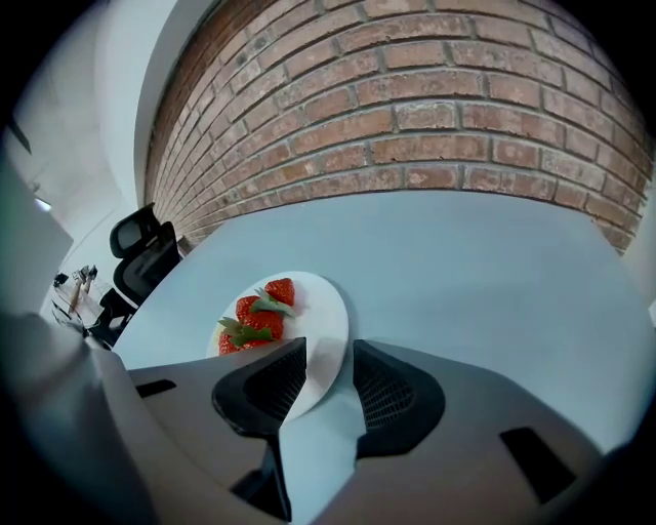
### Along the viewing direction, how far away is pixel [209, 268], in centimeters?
About 31.9 centimeters.

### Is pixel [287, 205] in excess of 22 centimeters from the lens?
Yep.

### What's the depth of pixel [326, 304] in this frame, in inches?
About 5.5 inches.

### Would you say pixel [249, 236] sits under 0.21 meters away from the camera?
Nope.

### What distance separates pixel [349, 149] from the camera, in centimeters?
About 28.1 centimeters.

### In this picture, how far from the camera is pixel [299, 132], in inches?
About 11.4 inches.

